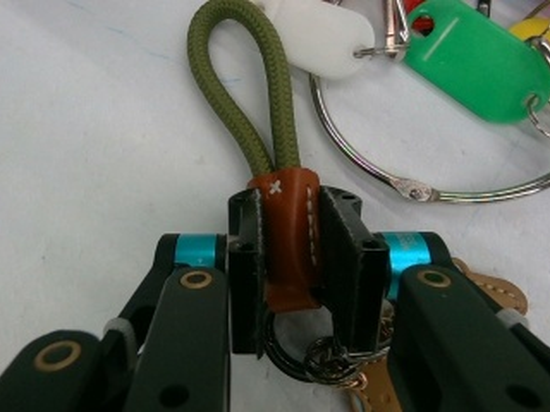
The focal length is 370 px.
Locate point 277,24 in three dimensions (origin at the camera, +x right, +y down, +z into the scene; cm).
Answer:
(0.1, -6.0, 12.4)

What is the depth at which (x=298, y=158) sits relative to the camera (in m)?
0.10

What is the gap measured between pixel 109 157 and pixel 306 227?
0.07 metres

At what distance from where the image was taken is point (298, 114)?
123 mm

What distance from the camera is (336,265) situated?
83 mm

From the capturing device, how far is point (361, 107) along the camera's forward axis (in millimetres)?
122

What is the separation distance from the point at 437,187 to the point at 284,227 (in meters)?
0.06

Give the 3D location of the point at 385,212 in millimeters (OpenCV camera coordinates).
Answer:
(34, 2, 116)

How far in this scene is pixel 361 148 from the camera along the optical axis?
12.0cm

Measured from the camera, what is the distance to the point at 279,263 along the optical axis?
90 mm

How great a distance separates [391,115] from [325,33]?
0.111ft

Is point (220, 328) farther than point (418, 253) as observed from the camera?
No

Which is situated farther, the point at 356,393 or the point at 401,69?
the point at 401,69

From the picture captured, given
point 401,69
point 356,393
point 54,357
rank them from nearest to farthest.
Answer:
point 54,357 → point 356,393 → point 401,69

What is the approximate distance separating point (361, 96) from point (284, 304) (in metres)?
0.07

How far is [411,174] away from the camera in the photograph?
11.8 cm

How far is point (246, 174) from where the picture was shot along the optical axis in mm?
120

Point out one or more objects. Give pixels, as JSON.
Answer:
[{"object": "big metal ring", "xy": [439, 184]}]
